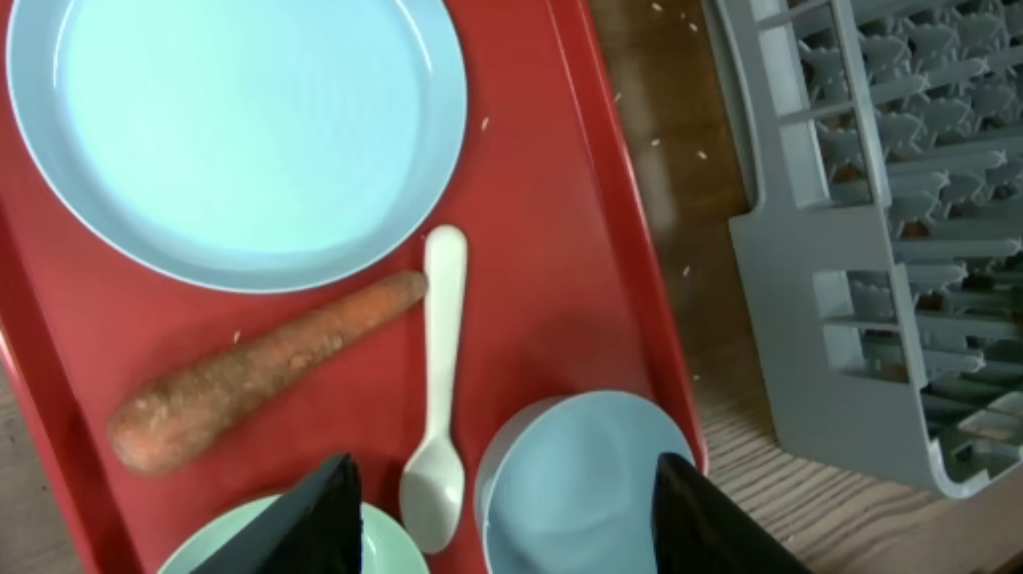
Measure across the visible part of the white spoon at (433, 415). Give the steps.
Actual size ≈ 16.1 cm
Edge pixels: (432, 553), (435, 229)
Size in pixels = √((435 - 432)² + (553 - 229)²) = 324 px
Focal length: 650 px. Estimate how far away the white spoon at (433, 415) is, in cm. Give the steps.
Distance from the camera = focal length × actual size / size in pixels = 650 × 16.1 / 324 = 32.3 cm
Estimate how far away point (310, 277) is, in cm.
29.1
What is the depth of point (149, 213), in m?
0.276
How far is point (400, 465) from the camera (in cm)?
32.1
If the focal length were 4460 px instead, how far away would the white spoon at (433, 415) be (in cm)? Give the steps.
Distance from the camera = focal length × actual size / size in pixels = 4460 × 16.1 / 324 = 221.6 cm
